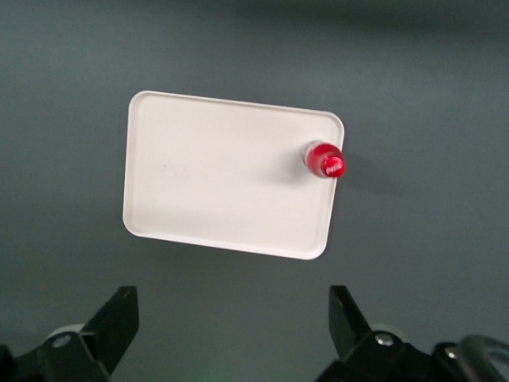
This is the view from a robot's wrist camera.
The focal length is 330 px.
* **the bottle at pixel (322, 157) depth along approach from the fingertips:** 0.31 m
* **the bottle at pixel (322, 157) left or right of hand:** right
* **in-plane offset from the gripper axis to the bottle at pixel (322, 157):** right 0.11 m / up 0.04 m
